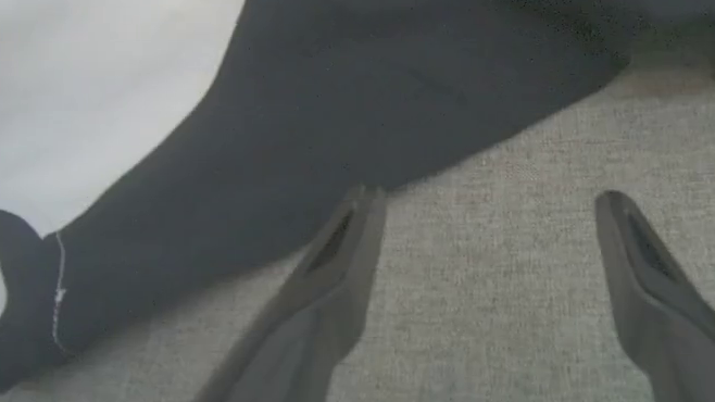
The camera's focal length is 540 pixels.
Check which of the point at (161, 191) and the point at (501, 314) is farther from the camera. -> The point at (161, 191) is deeper.
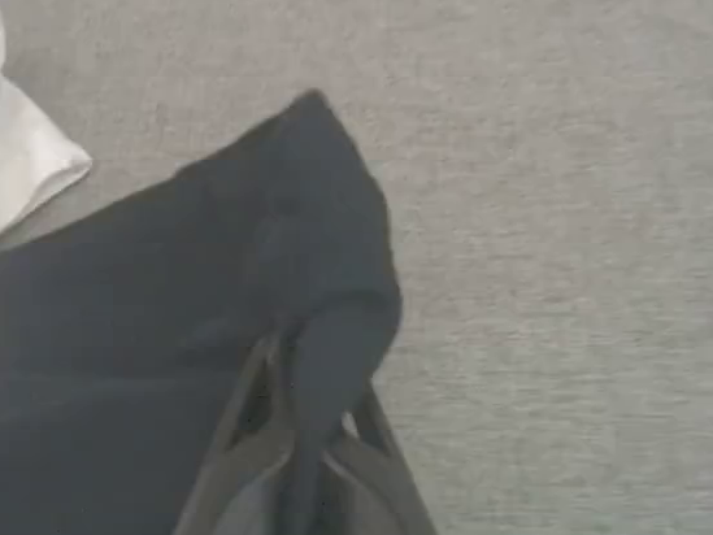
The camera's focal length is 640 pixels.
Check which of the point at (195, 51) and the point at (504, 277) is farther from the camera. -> The point at (195, 51) is deeper.
